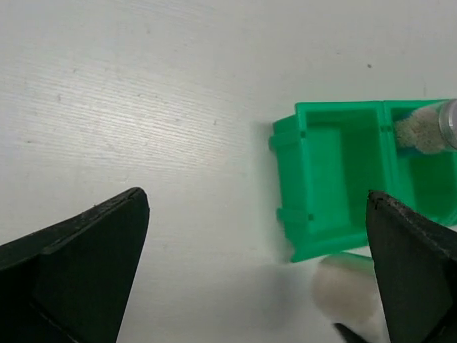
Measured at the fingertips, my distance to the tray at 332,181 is 38.5 centimeters.
